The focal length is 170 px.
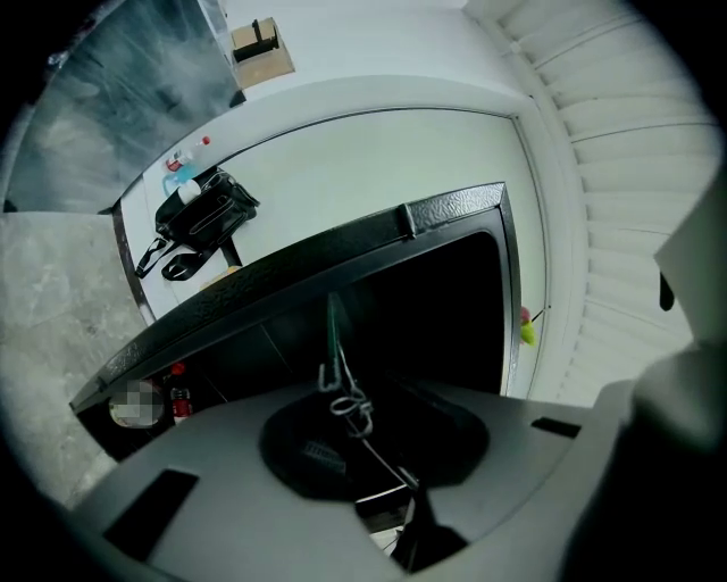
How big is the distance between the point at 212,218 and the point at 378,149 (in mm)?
753

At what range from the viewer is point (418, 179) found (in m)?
0.75

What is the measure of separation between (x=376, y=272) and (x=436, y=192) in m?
0.91

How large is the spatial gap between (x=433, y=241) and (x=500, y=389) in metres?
0.23

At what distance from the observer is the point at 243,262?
650 millimetres

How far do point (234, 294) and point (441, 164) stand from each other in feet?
3.49

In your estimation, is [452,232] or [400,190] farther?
[400,190]

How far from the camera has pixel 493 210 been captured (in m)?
0.12

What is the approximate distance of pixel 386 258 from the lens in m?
0.10

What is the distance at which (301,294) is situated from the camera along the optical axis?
98 mm

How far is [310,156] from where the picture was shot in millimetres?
630

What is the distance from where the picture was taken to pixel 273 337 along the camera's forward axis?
1.279ft

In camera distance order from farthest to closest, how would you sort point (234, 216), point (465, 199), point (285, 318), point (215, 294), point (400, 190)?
1. point (400, 190)
2. point (234, 216)
3. point (285, 318)
4. point (465, 199)
5. point (215, 294)

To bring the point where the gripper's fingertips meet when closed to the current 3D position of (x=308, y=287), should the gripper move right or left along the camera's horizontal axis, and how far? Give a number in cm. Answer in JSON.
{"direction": "left", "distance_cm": 4.2}

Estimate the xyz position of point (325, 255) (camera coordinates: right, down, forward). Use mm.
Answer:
(-24, -20, 96)

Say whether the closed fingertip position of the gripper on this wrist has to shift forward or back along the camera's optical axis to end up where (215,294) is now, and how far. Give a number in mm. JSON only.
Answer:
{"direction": "back", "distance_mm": 26}

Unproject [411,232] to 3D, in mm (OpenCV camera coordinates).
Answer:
(29, -36, 103)

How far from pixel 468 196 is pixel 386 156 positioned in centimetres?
81.5

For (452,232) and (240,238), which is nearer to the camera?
(452,232)

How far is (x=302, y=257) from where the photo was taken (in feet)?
0.31

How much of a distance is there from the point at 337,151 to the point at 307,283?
33.02 inches

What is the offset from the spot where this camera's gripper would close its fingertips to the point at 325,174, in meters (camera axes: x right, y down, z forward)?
(-0.188, -0.560, 0.548)

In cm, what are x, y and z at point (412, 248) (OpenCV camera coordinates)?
(3.0, -2.7, 10.8)

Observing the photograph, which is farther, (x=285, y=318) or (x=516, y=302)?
(x=285, y=318)

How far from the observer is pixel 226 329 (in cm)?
9.0

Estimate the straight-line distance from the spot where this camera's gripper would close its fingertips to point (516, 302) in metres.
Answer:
0.16

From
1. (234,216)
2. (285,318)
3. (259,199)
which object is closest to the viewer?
(285,318)
